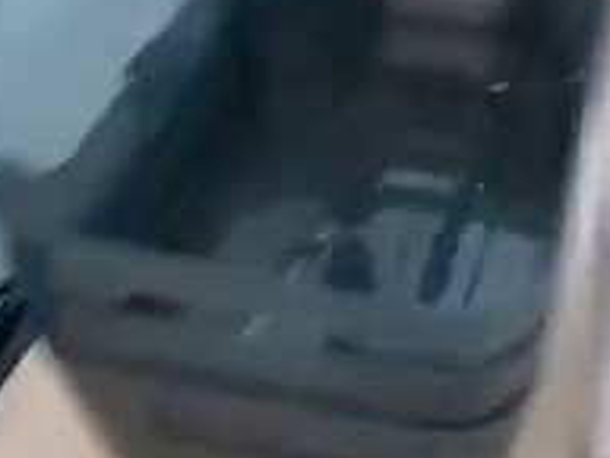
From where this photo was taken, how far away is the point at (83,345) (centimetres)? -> 26.4
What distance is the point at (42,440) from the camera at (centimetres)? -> 35.1
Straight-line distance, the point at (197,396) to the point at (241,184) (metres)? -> 0.161
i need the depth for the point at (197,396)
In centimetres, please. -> 26.4
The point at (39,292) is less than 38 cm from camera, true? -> yes
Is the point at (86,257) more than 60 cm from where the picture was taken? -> no
